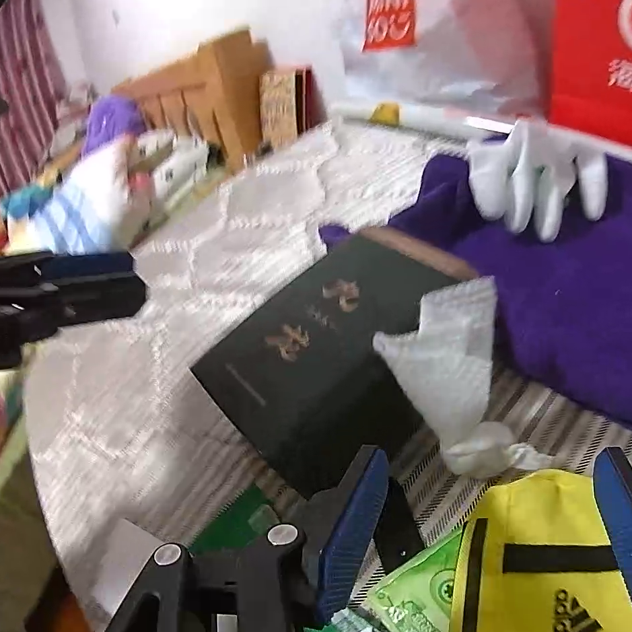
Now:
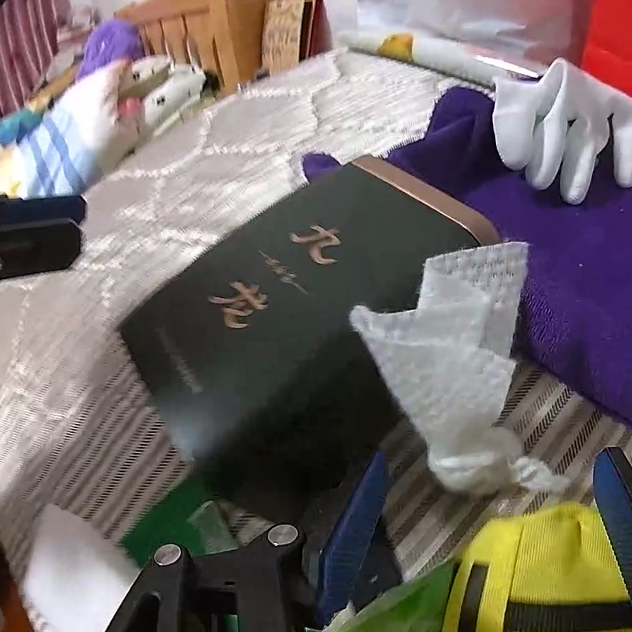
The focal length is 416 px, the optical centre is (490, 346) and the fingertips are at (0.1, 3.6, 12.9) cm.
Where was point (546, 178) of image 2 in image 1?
[521, 223]
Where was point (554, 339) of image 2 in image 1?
[535, 353]
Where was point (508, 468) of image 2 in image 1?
[502, 453]
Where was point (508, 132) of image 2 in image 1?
[483, 190]
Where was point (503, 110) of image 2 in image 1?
[477, 172]
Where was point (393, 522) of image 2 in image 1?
[417, 508]
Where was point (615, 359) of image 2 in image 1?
[589, 364]
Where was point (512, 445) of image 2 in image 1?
[505, 435]
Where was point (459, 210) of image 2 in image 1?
[447, 261]
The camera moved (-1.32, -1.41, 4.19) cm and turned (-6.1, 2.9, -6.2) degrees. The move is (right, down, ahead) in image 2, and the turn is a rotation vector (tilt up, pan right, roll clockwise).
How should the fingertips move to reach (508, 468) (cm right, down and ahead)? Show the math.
In image 1: (502, 453)
Lens distortion: small
With the camera's turn undone = (502, 453) rotated by (6.1, -2.9, 6.2) degrees = (472, 407)
Parallax in y = 407 - 468 = -61 px
Pixels from centre = 407 - 346 = 61 px
Depth = (focal length · move down - pixels from centre · move ahead) / parallax = (416 · (-1.41) - 61 · 4.19) / (-61) = (-586.56 - 255.59) / (-61) = -842.15 / (-61) = 13.8 cm
Right of the camera ≈ 0.6 cm
Down from the camera ≈ 4.2 cm
Offset = (right, down, depth) - fingertips = (0.6, 4.2, 13.8) - (0.1, 3.6, 12.9) = (0.5, 0.6, 0.9) cm
Is that point where the fingertips would close? maybe
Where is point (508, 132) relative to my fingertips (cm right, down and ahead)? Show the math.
In image 1: (483, 190)
Lens distortion: large, but it mostly cancels out here
With the camera's turn undone = (483, 190) rotated by (6.1, -2.9, 6.2) degrees = (481, 136)
Parallax in x = 481 - 508 = -27 px
Pixels from centre = 481 - 490 = -9 px
Depth = (focal length · move right - pixels from centre · move ahead) / parallax = (416 · (-1.32) - (-9) · 4.19) / (-27) = (-549.12 - (-37.71)) / (-27) = -511.41 / (-27) = 18.9 cm
Right of the camera ≈ 0.9 cm
Down from the camera ≈ -10.7 cm
Offset = (right, down, depth) - fingertips = (0.9, -10.7, 18.9) - (0.1, 3.6, 12.9) = (0.8, -14.3, 6.0) cm
Is that point where the fingertips would close? no
